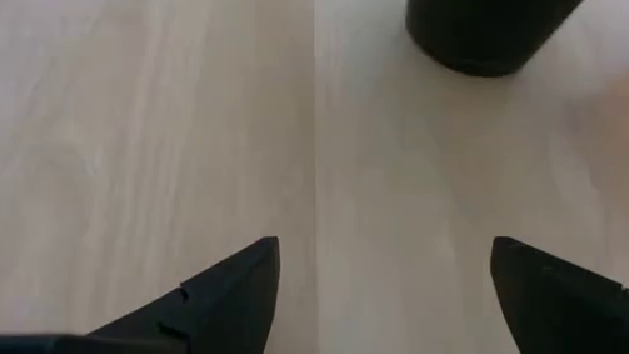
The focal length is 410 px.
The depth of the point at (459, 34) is 17 cm.
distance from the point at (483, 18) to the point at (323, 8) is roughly 8 cm
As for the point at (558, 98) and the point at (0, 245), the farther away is the point at (558, 98).
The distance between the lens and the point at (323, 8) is 20 cm.
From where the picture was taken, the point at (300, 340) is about 12 cm away.
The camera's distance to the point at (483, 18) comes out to 15 cm.
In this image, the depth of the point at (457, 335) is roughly 12 cm.
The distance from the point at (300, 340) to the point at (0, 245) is 10 cm.
